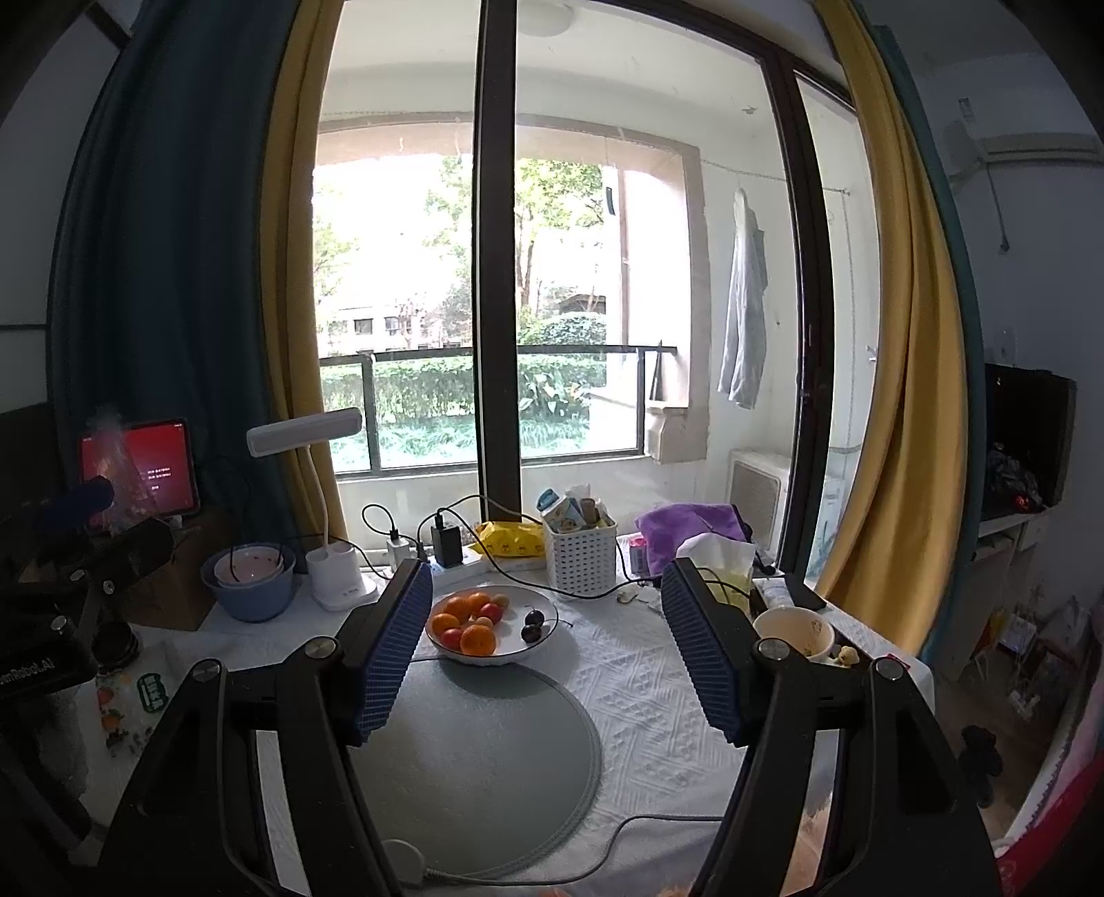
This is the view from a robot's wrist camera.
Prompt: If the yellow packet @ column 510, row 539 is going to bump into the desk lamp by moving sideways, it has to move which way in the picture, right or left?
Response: left

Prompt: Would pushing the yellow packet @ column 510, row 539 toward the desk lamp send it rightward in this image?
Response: no

